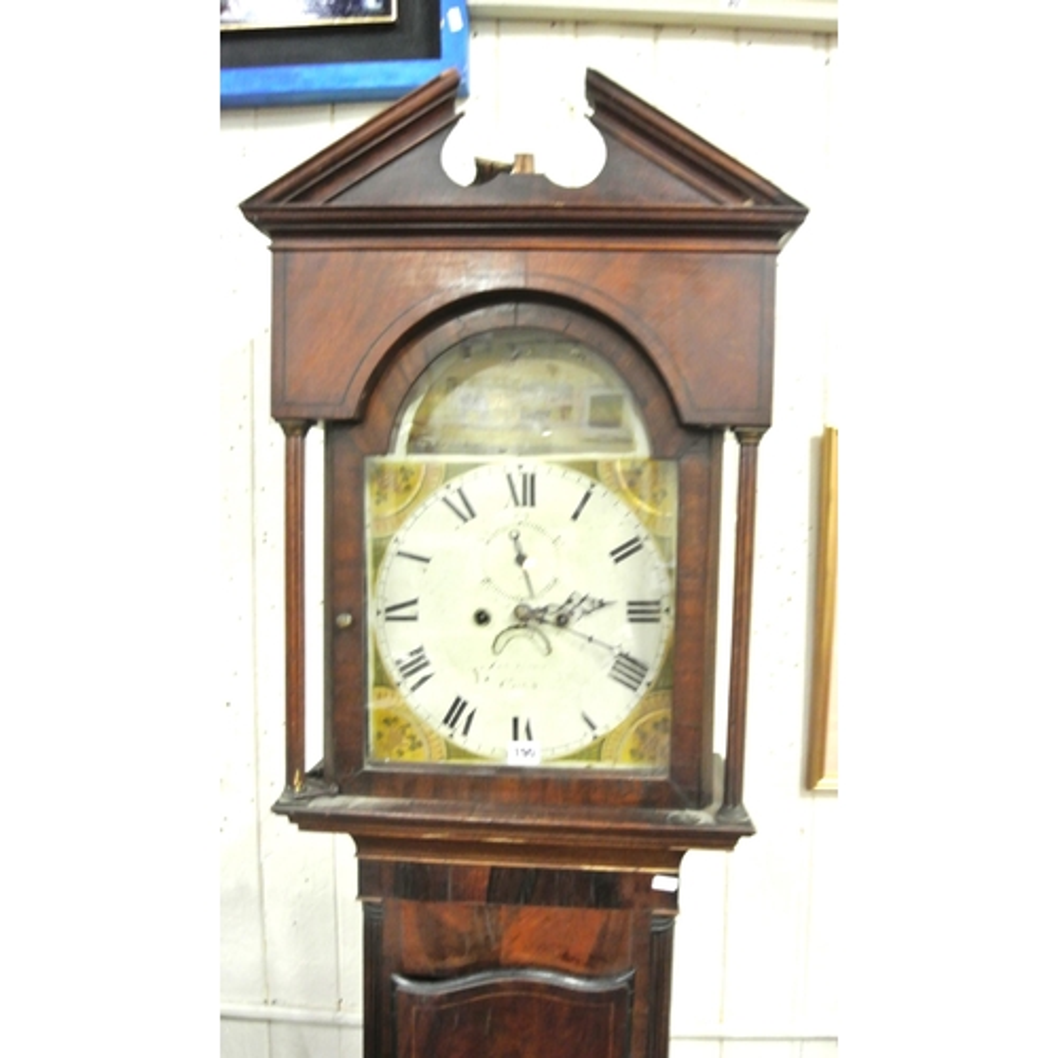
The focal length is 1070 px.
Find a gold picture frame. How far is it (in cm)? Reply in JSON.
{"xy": [824, 621], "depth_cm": 149.5}
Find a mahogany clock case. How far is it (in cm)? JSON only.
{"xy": [549, 276], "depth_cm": 110.2}
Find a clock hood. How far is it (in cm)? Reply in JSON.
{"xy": [517, 202], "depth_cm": 109.0}
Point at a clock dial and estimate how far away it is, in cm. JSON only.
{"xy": [521, 610], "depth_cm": 115.2}
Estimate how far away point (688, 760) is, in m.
1.131
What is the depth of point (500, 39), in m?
1.471
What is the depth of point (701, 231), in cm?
108.9
